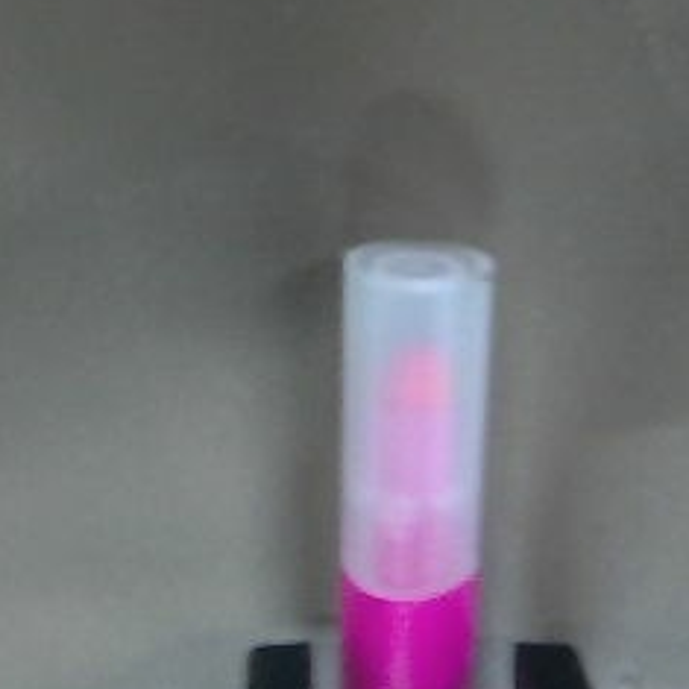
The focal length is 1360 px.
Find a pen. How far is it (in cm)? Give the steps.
Position in the image: (417, 300)
Edge pixels: (341, 590), (476, 591)
Size in the image = sqrt((476 - 341)**2 + (591 - 590)**2) = 135 px
Real size ~ 1.5 cm
Depth = focal length * real size / size in the image = 1360 * 1.5 / 135 = 15.1 cm
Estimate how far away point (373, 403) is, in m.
0.148
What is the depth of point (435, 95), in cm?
14.5
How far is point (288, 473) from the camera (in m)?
0.160
